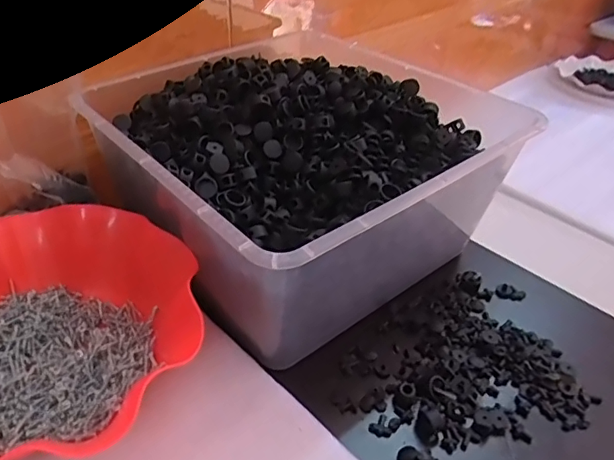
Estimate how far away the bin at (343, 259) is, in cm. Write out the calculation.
Edge pixels: (217, 320), (532, 108)
True size ≈ 34.8 cm
Size in the image = √((532 − 217)² + (320 − 108)²) = 380 px
Focal length ≈ 520 px
Distance = focal length × true size ÷ size in the image = 520 × 34.8 ÷ 380 = 47.6 cm
